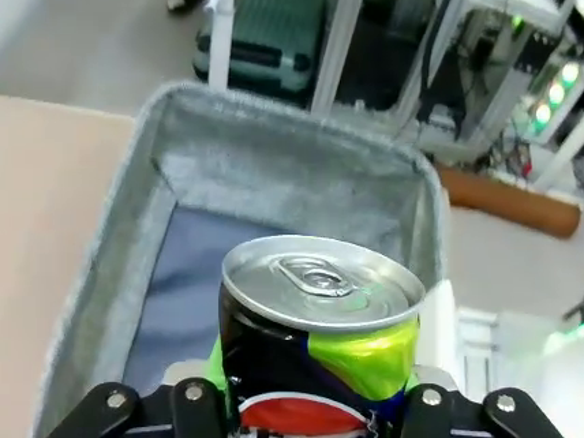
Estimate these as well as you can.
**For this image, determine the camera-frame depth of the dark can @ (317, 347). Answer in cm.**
10.5

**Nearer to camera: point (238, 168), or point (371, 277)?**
point (371, 277)

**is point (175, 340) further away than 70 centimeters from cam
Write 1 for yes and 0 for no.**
0

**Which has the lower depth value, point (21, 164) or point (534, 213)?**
point (21, 164)

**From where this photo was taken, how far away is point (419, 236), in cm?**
36.1

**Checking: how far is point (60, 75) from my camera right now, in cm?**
162.8

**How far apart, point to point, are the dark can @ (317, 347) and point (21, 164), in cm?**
40.2

